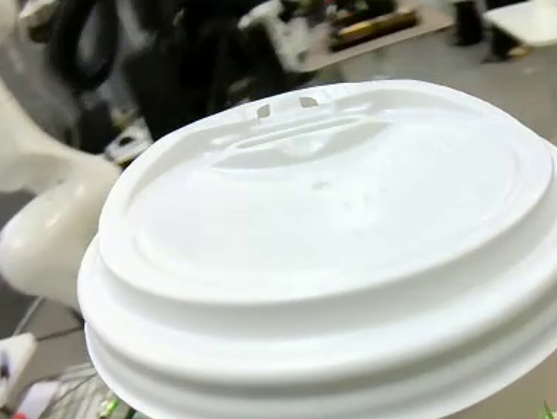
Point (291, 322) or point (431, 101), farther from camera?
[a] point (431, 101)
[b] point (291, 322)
a

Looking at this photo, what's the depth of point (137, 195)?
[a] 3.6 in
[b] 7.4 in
a

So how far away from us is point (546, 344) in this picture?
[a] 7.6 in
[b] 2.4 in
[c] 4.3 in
b

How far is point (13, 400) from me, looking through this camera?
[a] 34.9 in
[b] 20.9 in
a

